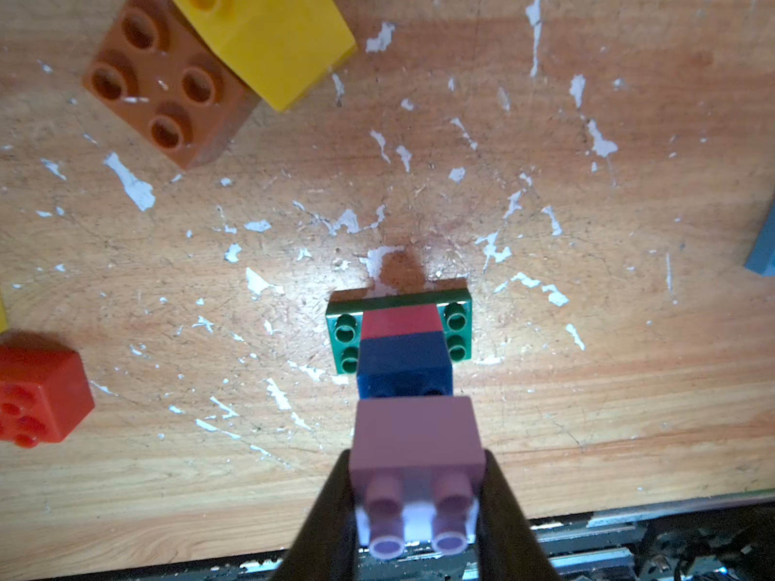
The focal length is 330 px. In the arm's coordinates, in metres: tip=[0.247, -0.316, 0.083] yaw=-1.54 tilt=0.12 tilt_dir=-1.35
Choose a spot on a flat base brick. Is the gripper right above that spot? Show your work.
Flat base brick: at (456, 326)
Spot straight below the gripper: (412, 465)
Error right in the picture ≈ 0.025 m
Error up in the picture ≈ 0.009 m
Picture right, in the arm's axes = (cos(yaw), sin(yaw)) = (cos(-1.54), sin(-1.54)) = (0.031, -1.000)
Picture up, in the arm's axes = (-sin(yaw), cos(yaw)) = (1.000, 0.031)
Move = error right × picture right + error up × picture up = 0.025 × (0.031, -1.000) + 0.009 × (1.000, 0.031) = (0.010, -0.025) m
Target = tip + move = (0.247, -0.316) + (0.010, -0.025) = (0.257, -0.341) m
Length of the move = √(0.010² + (-0.025)²) = 0.027 m
Lined up (within 0.02 m)? 0.027 ≥ 0.02, so no
